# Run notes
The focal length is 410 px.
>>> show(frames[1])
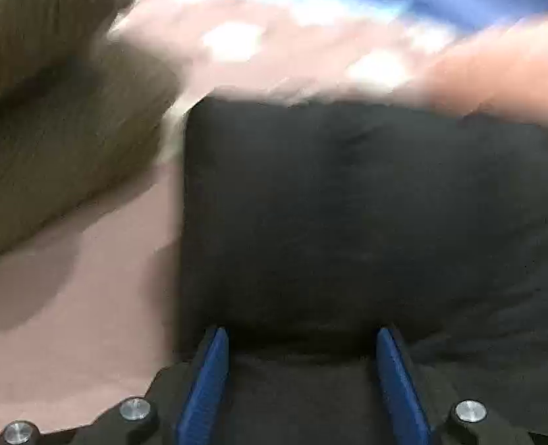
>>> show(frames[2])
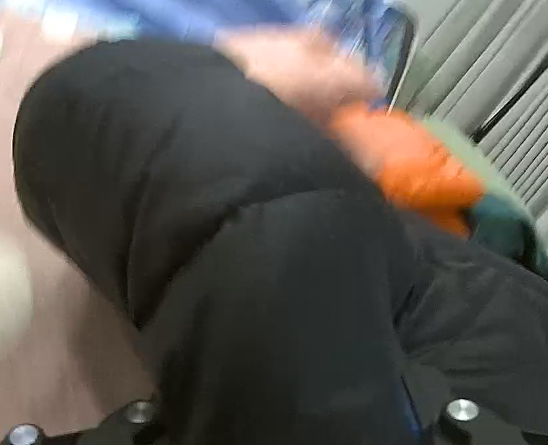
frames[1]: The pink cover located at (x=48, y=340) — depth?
About 139 millimetres.
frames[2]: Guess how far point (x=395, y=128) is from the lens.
About 567 millimetres.
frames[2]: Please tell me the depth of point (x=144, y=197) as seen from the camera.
About 86 millimetres.
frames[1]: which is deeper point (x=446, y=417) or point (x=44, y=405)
Point (x=44, y=405).
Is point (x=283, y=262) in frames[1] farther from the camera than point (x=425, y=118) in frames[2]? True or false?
False.
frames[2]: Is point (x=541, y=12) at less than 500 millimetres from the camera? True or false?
False.
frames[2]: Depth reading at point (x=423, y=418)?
About 71 millimetres.
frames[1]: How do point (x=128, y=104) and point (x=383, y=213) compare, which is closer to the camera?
Point (x=383, y=213).
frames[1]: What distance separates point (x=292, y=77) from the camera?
About 444 millimetres.
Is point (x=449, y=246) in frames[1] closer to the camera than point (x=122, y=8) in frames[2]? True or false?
True.
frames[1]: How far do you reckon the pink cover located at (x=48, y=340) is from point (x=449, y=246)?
About 155 millimetres.
